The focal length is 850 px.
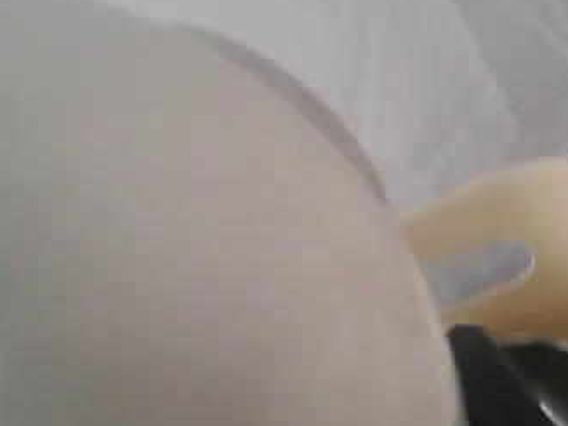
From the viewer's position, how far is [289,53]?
14.60 inches

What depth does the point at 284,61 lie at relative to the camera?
14.72 inches

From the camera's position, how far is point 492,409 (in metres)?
0.09

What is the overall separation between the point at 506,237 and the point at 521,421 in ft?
0.75

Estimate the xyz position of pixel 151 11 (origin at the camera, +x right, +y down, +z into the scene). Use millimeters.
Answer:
(-54, -83, 355)

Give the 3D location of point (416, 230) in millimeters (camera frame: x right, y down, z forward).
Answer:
(49, 7, 314)

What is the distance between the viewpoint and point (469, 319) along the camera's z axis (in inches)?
13.44

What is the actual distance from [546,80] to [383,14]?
0.293ft

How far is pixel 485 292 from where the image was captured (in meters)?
0.33

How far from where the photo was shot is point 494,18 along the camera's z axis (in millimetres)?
368

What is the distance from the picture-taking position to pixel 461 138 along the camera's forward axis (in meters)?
0.41

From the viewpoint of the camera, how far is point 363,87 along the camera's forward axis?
0.39 m

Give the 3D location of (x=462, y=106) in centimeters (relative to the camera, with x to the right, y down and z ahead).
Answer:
(8.4, -5.0, 39.6)

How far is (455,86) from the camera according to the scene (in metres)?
0.39

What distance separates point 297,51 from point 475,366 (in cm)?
28.5
